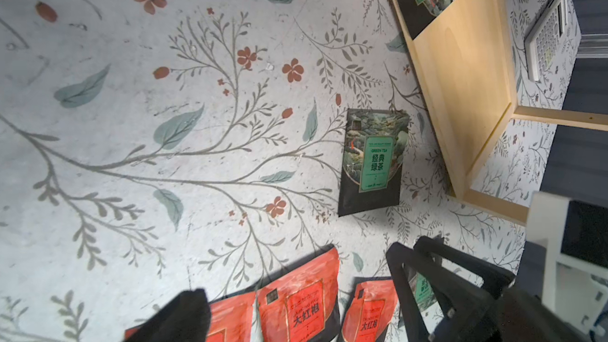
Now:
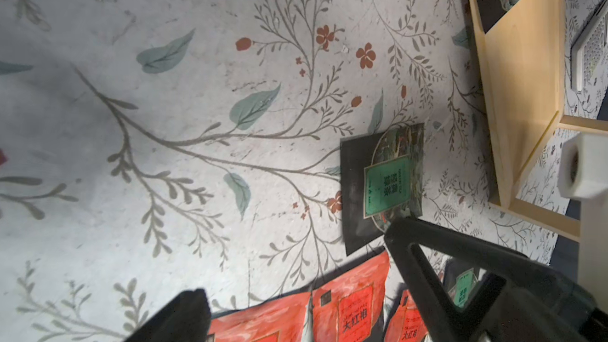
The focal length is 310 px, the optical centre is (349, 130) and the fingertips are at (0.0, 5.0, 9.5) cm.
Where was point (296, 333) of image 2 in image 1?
[244, 330]
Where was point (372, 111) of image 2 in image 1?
[305, 120]
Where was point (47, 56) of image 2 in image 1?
out of view
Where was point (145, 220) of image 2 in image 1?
[77, 238]
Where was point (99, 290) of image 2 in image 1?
[35, 303]
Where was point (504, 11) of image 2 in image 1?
[433, 16]
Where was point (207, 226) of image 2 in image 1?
[141, 238]
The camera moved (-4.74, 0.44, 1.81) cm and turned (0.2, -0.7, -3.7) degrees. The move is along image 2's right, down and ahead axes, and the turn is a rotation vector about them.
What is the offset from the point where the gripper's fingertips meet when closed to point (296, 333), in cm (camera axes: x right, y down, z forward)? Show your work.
Same point in image 1: (244, 330)
Lens distortion: small
Corrected for the turn = (244, 330) rotated by (-0.2, 0.7, 3.7) degrees = (235, 324)
Disparity in x = 235 - 296 = -61 px
Pixels from centre = 235 - 349 = -114 px
Depth = (focal length × move right - pixels from centre × move ahead) / disparity = (310 × (-4.74) - (-114) × 1.81) / (-61) = (-1469.4 - (-206.34)) / (-61) = -1263.06 / (-61) = 20.7 cm
Right of the camera ≈ -3.5 cm
Down from the camera ≈ 12.7 cm
Offset = (right, down, depth) - fingertips = (-3.5, 12.7, 20.7) - (0.0, 5.0, 9.5) = (-3.5, 7.7, 11.2) cm
Between the fingers? no
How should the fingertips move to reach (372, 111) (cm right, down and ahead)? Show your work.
Same point in image 1: (305, 120)
Lens distortion: small
Corrected for the turn = (305, 120) rotated by (-0.2, 0.7, 3.7) degrees = (310, 118)
Disparity in x = 310 - 372 = -62 px
Pixels from centre = 310 - 349 = -39 px
Depth = (focal length × move right - pixels from centre × move ahead) / disparity = (310 × (-4.74) - (-39) × 1.81) / (-62) = (-1469.4 - (-70.59)) / (-62) = -1398.81 / (-62) = 22.6 cm
Right of the camera = (x - centre x) × depth / focal length = (372 - 349) × 22.6 / 310 = 1.7 cm
Down from the camera = (y - centre y) × depth / focal length = (111 - 130) × 22.6 / 310 = -1.4 cm
Offset = (right, down, depth) - fingertips = (1.7, -1.4, 22.6) - (0.0, 5.0, 9.5) = (1.7, -6.4, 13.1) cm
Between the fingers? no
